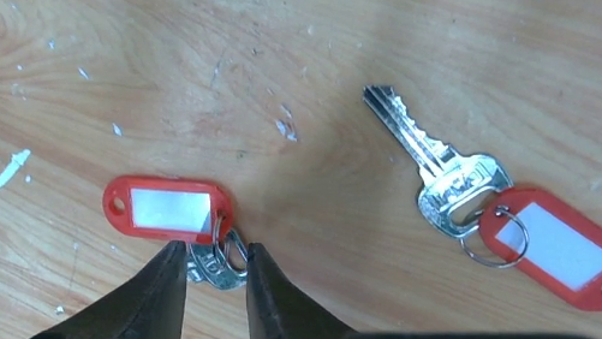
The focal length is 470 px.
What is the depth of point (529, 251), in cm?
13.4
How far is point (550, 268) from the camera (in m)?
0.134
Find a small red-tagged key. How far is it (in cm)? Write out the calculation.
Location: (573, 256)
Opposite edges: (537, 280), (582, 215)
Span in the image = √((582 − 537)² + (280 − 215)²) = 79 px
True span ≈ 2.2 cm
Depth = focal length × true span ÷ span in the image = 470 × 2.2 ÷ 79 = 13.1 cm
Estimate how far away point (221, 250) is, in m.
0.165
